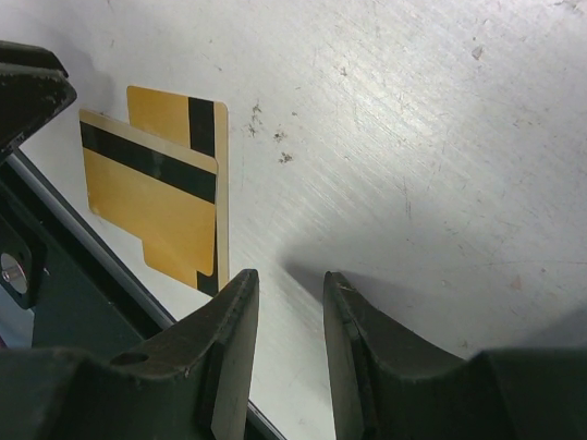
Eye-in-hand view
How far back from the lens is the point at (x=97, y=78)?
184 mm.
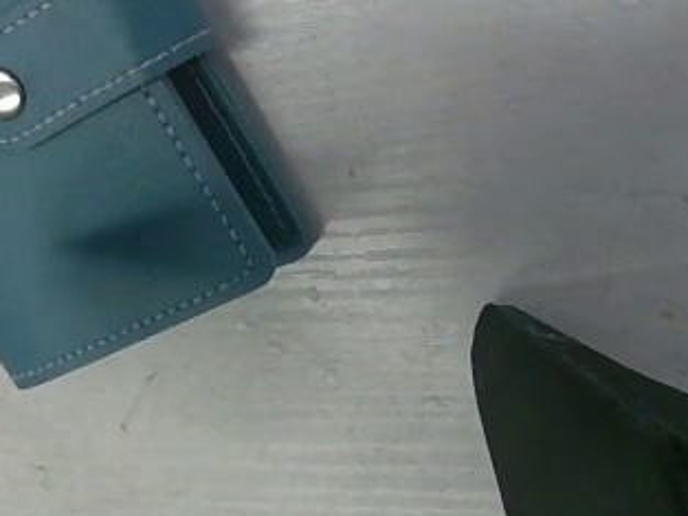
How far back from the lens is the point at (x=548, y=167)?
142 mm.
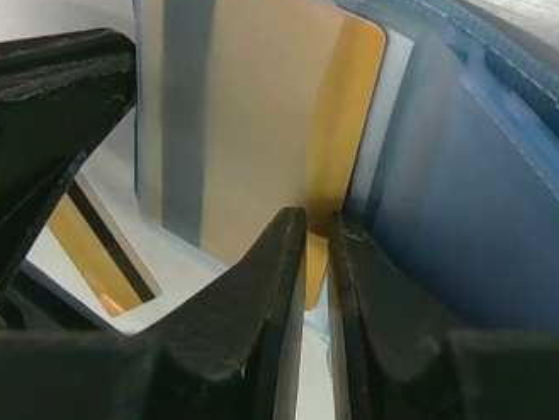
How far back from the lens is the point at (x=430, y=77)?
108 mm.
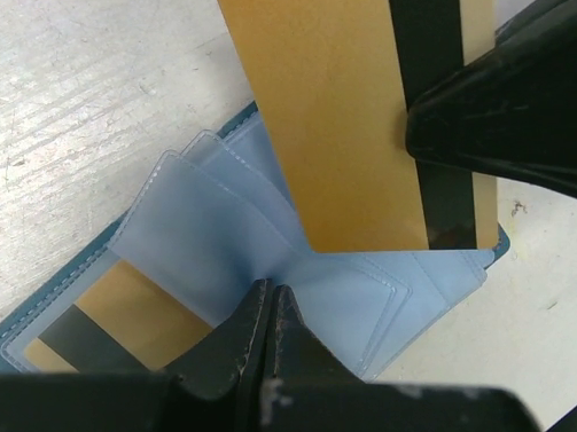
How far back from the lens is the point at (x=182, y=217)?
134 mm.
